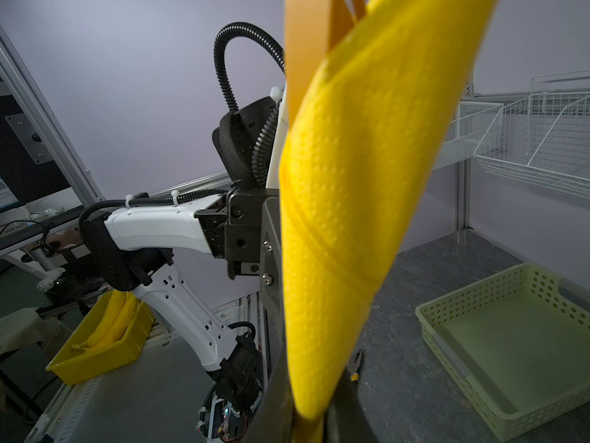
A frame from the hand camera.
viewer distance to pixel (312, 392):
63 millimeters
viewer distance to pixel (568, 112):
457 millimeters
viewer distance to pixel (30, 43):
527 millimeters
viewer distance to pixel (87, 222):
343 millimeters
